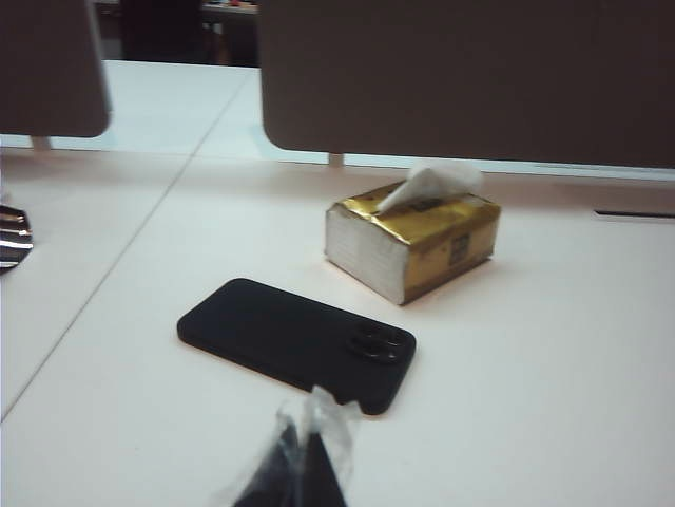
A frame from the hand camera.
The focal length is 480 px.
The phone is positioned to the gripper's left.
Along where the gripper points, the separation between its tips and the phone is 7.9 inches.
